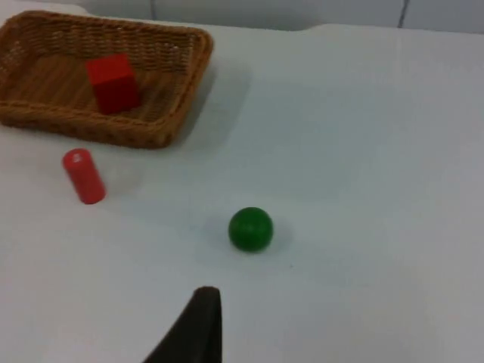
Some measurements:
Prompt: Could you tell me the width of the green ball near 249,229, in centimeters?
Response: 4.3

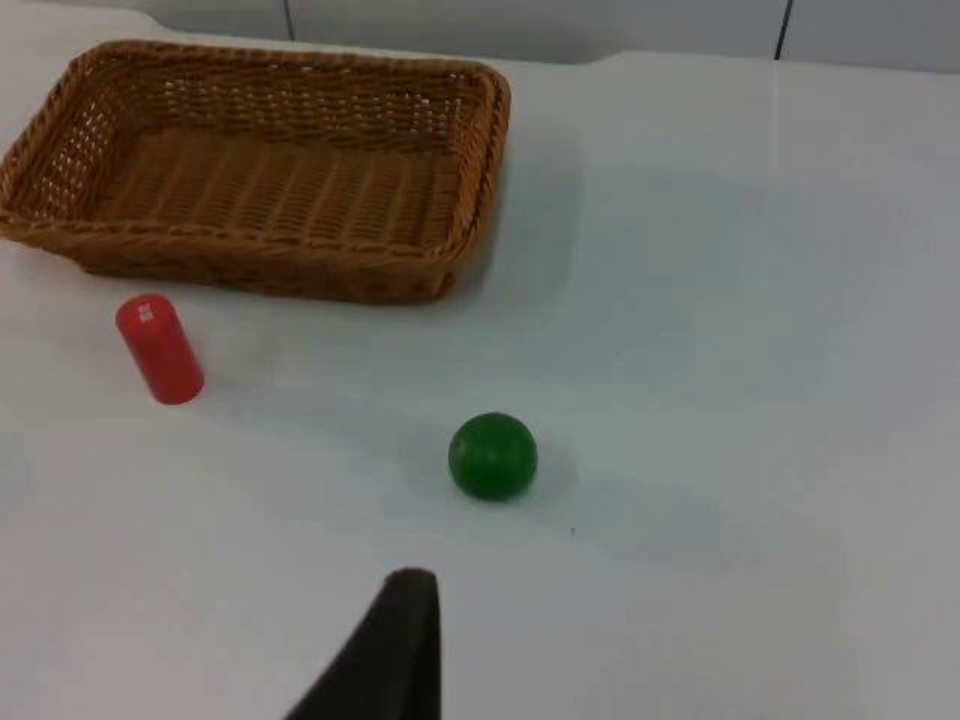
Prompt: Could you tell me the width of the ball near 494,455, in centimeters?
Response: 4.3

